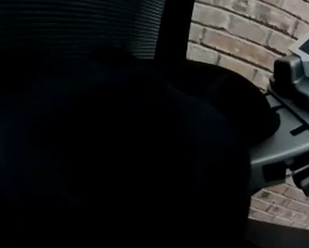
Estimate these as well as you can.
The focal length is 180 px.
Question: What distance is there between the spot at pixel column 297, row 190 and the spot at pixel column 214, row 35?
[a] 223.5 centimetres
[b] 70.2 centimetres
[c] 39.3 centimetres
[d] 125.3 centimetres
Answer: b

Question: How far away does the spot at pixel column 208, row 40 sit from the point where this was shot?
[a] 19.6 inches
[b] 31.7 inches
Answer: a

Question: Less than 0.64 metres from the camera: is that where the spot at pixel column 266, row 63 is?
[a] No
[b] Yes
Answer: b

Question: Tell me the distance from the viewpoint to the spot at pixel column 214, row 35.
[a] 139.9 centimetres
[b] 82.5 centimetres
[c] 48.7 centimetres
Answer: c

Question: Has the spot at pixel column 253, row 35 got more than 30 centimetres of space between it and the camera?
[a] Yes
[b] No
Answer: a

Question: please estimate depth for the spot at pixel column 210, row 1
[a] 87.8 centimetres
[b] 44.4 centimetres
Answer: b

